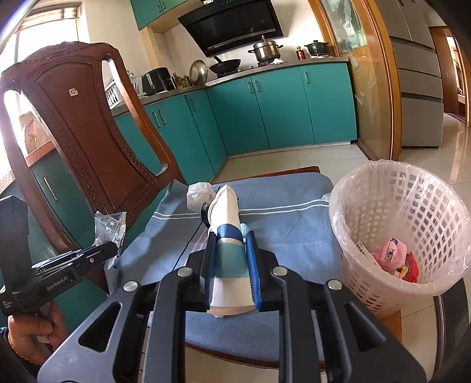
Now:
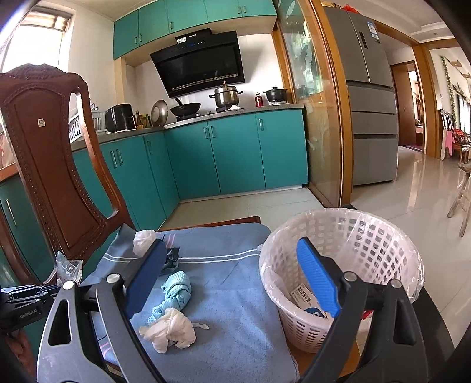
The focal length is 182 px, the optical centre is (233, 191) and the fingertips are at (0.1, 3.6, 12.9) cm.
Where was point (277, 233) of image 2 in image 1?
[344, 182]
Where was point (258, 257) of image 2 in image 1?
[323, 207]
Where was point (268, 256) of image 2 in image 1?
[339, 205]
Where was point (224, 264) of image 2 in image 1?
[288, 215]
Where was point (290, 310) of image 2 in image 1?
[365, 266]
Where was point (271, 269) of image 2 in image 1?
[343, 218]
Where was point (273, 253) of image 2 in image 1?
[342, 203]
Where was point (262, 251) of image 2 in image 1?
[331, 200]
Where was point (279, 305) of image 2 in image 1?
[354, 260]
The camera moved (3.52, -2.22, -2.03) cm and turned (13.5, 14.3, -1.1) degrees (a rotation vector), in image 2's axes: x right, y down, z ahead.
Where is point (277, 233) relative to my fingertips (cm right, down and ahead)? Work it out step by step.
Same point in image 1: (344, 182)
Lens distortion: too large to triangulate
Depth by eye ≈ 31.0 cm
Right of the camera ≈ 7.8 cm
Down from the camera ≈ 7.5 cm
From the fingertips = (right, down, depth) - fingertips = (7.8, 7.5, 31.0) - (0.1, 3.6, 12.9) = (7.7, 3.9, 18.1) cm
Between the fingers? no
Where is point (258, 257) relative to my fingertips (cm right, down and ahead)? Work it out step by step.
Same point in image 1: (323, 207)
Lens distortion: too large to triangulate
Depth by eye ≈ 32.6 cm
Right of the camera ≈ 4.7 cm
Down from the camera ≈ 12.5 cm
From the fingertips = (right, down, depth) - fingertips = (4.7, 12.5, 32.6) - (0.1, 3.6, 12.9) = (4.6, 8.9, 19.7) cm
Between the fingers? no
